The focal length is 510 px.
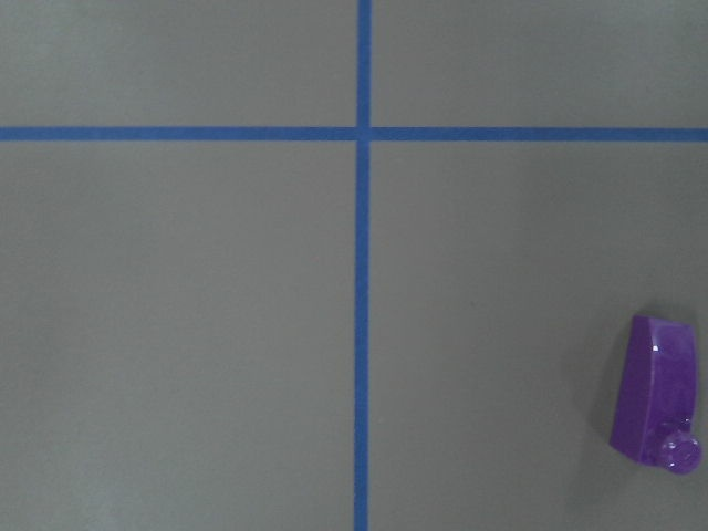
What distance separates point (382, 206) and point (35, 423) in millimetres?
289

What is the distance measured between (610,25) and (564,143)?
0.300 ft

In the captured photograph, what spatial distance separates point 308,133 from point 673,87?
0.869ft

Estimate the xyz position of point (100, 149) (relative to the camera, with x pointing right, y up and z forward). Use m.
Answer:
(-0.180, 0.084, 0.364)

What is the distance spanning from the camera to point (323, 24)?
1.202ft

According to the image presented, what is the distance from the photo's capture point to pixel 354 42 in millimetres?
367

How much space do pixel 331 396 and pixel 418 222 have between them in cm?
13.8

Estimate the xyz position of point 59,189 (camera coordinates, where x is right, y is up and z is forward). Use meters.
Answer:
(-0.209, 0.056, 0.363)

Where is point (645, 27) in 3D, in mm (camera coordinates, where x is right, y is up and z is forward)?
(210, 174, 369)

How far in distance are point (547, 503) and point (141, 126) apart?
0.39 meters

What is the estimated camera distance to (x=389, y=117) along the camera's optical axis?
1.202ft

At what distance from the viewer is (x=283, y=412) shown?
364mm

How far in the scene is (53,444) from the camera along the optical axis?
0.36m

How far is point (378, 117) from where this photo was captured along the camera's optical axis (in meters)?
0.37

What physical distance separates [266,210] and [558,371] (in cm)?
23.7

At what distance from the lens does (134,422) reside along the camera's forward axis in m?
0.36

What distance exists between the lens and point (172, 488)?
14.28 inches

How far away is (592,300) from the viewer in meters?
0.37
